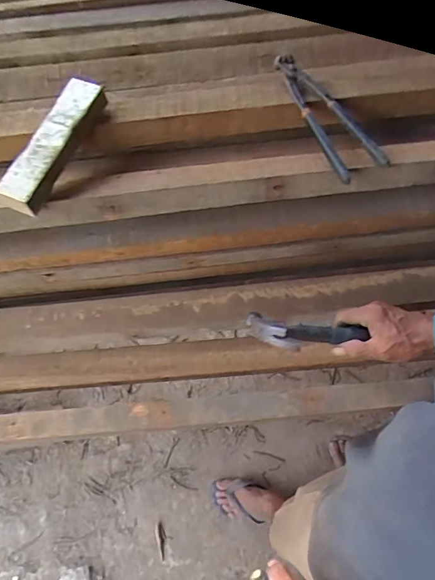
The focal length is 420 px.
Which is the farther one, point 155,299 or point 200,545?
point 200,545

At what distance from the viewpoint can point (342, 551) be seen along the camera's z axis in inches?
21.53

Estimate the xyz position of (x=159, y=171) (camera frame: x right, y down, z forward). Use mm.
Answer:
(-82, -169, 591)

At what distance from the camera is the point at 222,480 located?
1292 mm

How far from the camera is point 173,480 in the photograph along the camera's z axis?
1.321 metres

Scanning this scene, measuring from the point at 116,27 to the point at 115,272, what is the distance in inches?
21.31

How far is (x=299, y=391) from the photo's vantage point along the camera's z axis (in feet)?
2.031

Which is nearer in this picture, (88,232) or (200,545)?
(88,232)

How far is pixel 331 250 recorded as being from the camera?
671 millimetres

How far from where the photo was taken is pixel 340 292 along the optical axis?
25.69 inches

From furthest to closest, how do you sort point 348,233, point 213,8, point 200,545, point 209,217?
point 200,545 → point 213,8 → point 348,233 → point 209,217

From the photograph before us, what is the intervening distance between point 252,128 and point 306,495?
0.614 m

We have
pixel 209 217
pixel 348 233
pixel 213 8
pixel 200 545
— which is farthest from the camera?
pixel 200 545

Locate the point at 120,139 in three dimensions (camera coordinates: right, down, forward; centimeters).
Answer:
(-14.0, -21.7, 60.3)

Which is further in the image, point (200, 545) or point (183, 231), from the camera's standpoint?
point (200, 545)

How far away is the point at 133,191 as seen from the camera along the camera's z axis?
55.4cm

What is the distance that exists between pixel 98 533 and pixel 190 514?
28.6 centimetres

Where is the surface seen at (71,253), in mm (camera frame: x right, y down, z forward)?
(-215, -54, 616)

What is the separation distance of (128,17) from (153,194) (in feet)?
1.814

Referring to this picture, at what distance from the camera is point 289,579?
19.90 inches

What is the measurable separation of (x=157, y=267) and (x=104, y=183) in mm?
148

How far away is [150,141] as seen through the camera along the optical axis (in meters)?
0.612

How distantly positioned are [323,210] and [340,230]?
0.056 m
